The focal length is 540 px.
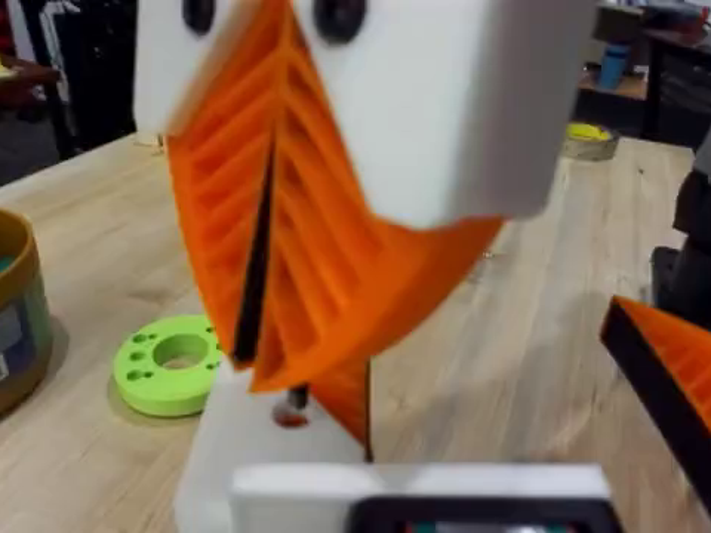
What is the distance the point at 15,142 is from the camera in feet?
9.706

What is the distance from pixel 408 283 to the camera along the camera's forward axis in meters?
0.095

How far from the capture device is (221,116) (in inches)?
5.00

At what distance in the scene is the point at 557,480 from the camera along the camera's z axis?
3.81 inches

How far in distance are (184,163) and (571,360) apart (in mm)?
367

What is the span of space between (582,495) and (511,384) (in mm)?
314

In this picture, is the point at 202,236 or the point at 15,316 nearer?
the point at 202,236

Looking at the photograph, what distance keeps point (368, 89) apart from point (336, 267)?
36mm

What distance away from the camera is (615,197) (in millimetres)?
682

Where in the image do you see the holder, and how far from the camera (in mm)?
(248, 446), 116 mm

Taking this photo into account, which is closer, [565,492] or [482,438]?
[565,492]

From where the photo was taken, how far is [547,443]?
1.151 feet

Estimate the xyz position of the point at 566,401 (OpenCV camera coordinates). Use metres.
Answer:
(0.151, 0.097, 0.382)

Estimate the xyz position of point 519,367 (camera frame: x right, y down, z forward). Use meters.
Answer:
(0.125, 0.077, 0.410)

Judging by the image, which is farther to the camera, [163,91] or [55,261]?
[55,261]

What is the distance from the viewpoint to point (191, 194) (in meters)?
0.137

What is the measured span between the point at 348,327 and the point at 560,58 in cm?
5.9

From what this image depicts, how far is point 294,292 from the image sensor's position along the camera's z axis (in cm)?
11.7
